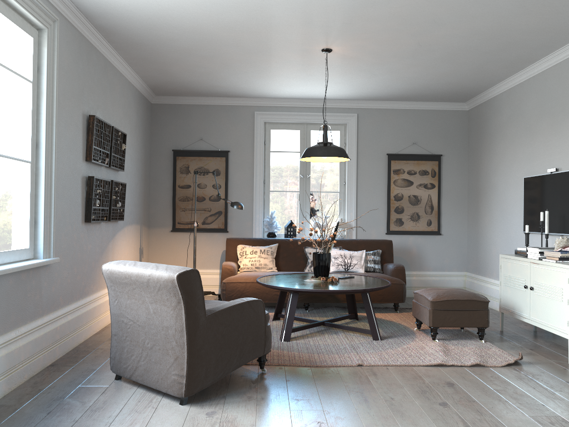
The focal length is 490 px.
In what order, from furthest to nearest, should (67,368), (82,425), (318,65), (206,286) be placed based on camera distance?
1. (206,286)
2. (318,65)
3. (67,368)
4. (82,425)

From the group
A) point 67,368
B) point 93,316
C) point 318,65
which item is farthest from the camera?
point 318,65

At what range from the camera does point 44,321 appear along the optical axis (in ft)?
11.7

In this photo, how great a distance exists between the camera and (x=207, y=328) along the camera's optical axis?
2.95 metres

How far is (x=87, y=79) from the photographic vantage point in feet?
14.4

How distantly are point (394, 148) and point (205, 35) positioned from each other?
345 cm

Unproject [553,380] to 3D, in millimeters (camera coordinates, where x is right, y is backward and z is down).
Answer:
(1848, -3390, 1171)

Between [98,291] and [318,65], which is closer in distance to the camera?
[98,291]

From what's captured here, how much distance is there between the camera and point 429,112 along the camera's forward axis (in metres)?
6.99

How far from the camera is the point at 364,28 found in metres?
4.27

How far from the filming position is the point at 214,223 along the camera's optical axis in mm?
6817

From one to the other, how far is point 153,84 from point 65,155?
252 cm

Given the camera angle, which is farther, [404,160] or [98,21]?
[404,160]

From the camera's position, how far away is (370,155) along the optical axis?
695 cm

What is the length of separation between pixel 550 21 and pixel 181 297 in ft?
12.0

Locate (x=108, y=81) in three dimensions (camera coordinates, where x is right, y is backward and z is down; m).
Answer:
(-1.78, -4.98, -1.30)

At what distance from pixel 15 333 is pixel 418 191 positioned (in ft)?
17.5

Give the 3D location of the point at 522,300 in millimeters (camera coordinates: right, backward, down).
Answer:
(2163, -4477, 819)

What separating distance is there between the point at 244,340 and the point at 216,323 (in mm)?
289

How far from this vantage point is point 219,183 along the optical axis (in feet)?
22.4

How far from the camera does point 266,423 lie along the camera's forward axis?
262 cm

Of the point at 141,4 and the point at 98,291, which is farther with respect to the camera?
the point at 98,291

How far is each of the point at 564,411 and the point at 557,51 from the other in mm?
3455
